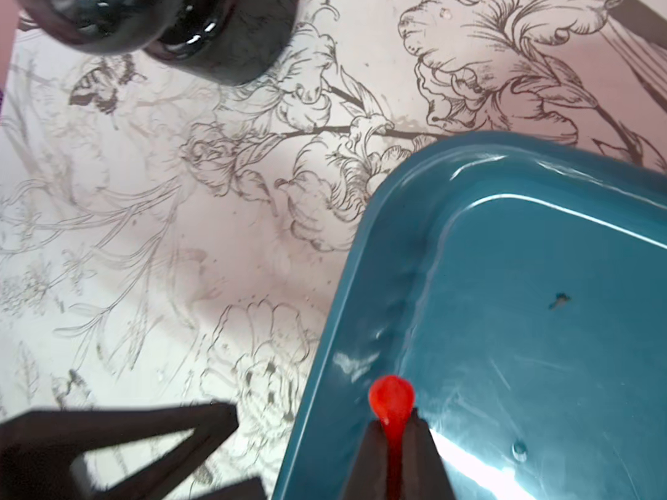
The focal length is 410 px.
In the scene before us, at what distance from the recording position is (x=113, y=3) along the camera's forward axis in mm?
184

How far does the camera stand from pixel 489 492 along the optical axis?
20.3 centimetres

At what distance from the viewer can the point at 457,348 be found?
20.6 centimetres

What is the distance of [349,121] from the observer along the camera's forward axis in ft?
0.767

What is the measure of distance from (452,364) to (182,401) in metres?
0.199

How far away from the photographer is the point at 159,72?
0.315 meters

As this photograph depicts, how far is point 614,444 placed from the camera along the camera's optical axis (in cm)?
17.1

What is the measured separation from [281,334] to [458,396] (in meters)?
0.113

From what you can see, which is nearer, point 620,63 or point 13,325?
point 620,63

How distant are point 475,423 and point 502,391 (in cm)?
2.1

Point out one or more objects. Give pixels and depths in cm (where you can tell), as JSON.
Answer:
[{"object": "tray", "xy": [582, 294], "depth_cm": 17.3}, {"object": "pinched sleeve", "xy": [392, 401], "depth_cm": 8.8}, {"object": "teal storage box", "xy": [614, 185]}]

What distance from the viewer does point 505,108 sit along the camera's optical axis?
0.614 ft

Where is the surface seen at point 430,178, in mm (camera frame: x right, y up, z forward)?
(37, 26, 152)

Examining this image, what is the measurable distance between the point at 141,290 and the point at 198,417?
0.163 m

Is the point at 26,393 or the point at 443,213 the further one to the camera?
the point at 26,393

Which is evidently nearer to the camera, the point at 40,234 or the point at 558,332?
the point at 558,332

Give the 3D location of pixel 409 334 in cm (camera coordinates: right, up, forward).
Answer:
(4.1, -4.0, 21.8)

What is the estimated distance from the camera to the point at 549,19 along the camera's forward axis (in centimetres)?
17.3
